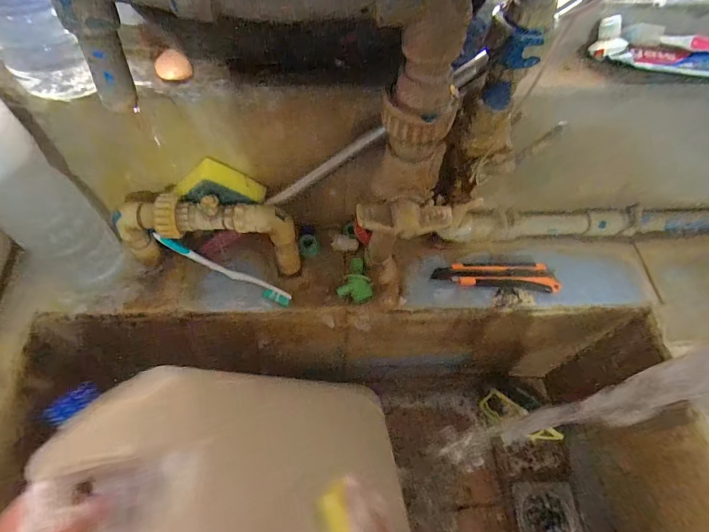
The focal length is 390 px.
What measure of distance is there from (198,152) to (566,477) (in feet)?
2.35

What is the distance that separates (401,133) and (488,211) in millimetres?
284

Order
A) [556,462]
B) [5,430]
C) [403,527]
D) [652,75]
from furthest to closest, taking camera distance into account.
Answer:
[556,462], [403,527], [5,430], [652,75]

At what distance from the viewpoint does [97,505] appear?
0.31m

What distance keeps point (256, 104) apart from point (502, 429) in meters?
0.62

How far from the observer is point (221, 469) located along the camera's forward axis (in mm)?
349

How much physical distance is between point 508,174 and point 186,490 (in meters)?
0.47

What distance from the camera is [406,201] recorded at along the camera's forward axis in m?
0.31

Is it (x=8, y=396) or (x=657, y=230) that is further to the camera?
(x=657, y=230)

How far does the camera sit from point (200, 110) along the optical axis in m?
0.36

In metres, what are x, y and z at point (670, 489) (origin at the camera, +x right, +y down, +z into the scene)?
(0.378, 0.268, 0.468)

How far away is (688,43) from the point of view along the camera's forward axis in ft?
1.25

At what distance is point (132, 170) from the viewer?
0.42 meters

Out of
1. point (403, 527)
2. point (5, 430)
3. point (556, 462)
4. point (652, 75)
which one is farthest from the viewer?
point (556, 462)

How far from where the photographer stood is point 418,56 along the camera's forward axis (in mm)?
227

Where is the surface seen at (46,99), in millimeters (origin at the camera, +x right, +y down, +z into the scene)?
(-270, -147, 343)

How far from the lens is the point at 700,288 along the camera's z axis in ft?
1.65

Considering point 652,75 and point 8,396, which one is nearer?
point 652,75

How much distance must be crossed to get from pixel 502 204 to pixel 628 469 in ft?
1.31

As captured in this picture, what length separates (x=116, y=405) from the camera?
0.34 m

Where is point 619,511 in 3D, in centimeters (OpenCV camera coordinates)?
(36.7, 34.0, 54.0)

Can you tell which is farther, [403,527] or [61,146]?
[403,527]

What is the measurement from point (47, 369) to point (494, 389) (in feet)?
2.12
